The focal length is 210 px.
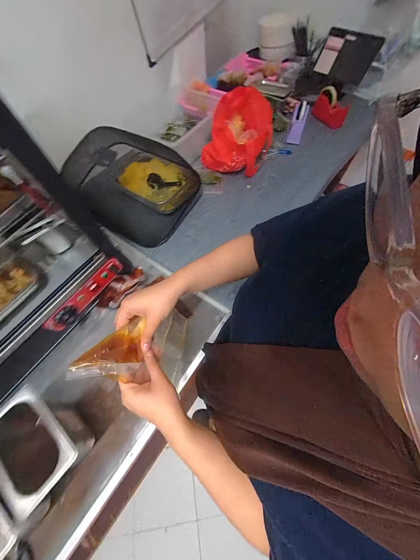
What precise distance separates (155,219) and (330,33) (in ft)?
4.312

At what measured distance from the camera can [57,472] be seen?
0.358 metres

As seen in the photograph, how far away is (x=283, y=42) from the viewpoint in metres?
1.201

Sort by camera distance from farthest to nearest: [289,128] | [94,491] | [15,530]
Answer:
1. [289,128]
2. [94,491]
3. [15,530]

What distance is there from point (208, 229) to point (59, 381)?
626mm

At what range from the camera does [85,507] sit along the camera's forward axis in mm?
431

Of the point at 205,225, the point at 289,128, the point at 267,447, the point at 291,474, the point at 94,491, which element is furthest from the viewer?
the point at 289,128

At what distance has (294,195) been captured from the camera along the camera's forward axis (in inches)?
33.91

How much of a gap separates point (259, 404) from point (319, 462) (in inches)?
2.60

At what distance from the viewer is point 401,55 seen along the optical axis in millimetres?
978

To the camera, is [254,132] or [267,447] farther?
[254,132]

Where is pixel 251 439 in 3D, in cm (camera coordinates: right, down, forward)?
(4.2, 16.2, 21.5)

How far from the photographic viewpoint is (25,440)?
0.418 metres

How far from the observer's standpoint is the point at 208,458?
0.283 metres

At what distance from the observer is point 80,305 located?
0.572m

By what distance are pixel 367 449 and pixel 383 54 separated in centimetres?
158.3

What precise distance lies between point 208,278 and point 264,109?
2.967 ft

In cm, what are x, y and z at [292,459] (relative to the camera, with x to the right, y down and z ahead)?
(7.1, 15.6, 18.2)

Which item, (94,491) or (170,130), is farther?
(170,130)

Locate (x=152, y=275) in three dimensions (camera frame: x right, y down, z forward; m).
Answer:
(-0.182, -0.015, 0.663)

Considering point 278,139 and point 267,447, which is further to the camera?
point 278,139

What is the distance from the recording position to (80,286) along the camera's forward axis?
54.4 cm

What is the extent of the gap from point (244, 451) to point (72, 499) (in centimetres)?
46.8
